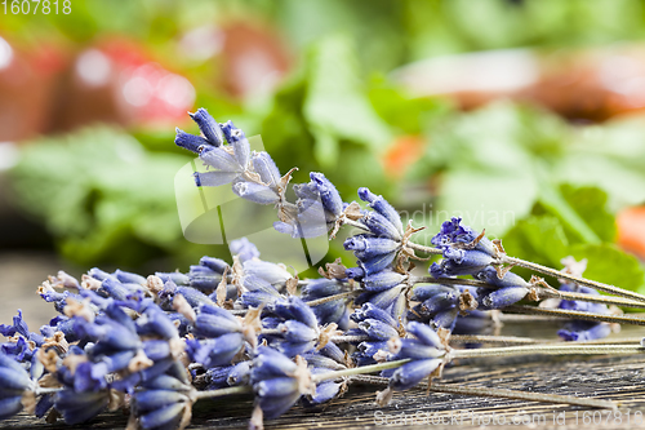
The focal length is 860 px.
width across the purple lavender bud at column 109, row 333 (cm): 0.4
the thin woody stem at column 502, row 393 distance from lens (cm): 14.8
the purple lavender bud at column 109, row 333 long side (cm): 1.0
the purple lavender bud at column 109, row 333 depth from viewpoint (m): 0.128
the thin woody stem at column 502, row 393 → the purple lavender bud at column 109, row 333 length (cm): 6.7
